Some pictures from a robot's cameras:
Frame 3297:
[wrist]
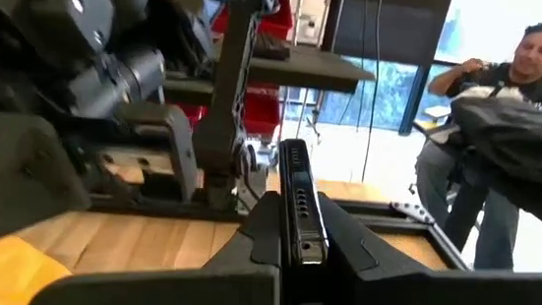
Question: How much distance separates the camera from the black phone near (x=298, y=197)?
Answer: about 0.092m

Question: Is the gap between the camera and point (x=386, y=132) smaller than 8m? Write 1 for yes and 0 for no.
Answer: 1

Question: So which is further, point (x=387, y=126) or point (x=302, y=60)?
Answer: point (x=387, y=126)

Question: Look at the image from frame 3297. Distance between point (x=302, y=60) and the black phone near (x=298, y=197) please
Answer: about 0.929m

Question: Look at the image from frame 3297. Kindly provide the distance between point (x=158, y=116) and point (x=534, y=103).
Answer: about 1.354m

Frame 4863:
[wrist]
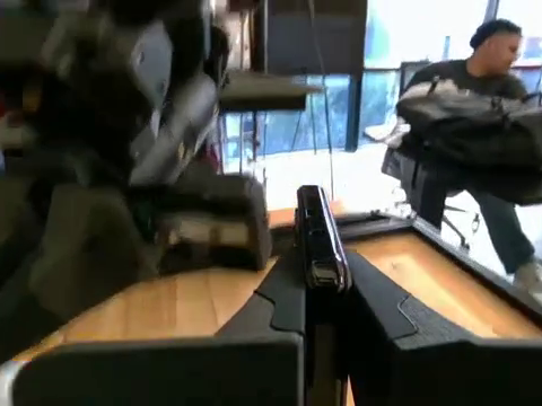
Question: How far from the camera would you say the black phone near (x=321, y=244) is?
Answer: about 0.092m

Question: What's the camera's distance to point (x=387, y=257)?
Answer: about 0.581m

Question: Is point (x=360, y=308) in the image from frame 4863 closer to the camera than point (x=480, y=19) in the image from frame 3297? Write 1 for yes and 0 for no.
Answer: 1

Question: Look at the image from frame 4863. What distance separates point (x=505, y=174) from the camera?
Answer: about 0.988m

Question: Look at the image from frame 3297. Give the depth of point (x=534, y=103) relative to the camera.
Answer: about 1.092m

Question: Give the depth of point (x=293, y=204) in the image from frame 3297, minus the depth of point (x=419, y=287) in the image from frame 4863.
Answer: -0.417m

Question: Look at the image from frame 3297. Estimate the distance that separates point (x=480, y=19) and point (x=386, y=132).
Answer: about 1.412m

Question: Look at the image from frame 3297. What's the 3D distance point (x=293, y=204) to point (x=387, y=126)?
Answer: about 3.704m

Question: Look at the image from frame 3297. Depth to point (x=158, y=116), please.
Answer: about 0.147m

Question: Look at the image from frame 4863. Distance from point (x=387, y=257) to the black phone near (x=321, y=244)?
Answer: about 0.524m

